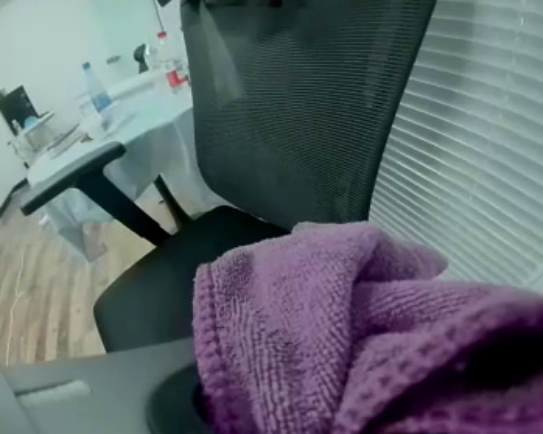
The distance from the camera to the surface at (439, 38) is 0.206 m.
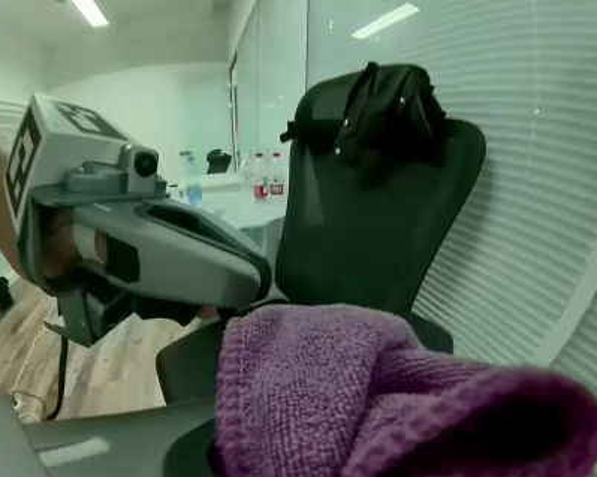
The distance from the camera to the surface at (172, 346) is 0.547 m.
